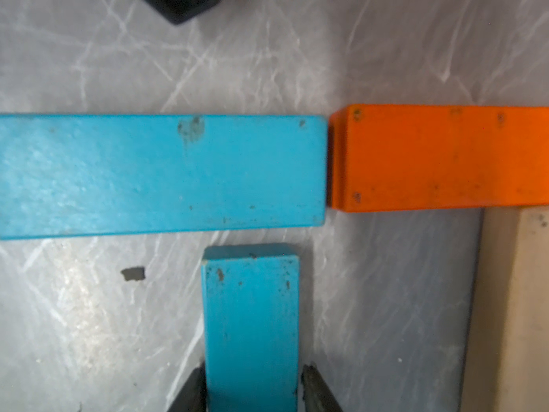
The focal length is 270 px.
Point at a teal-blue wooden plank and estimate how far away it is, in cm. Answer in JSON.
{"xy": [249, 311], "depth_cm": 8.0}
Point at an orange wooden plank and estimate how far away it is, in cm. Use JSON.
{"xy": [466, 158], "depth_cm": 8.1}
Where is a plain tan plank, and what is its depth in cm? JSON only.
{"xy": [529, 323], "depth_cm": 9.5}
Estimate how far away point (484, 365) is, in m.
0.103
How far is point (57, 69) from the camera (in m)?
0.077
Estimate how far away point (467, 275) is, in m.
0.105
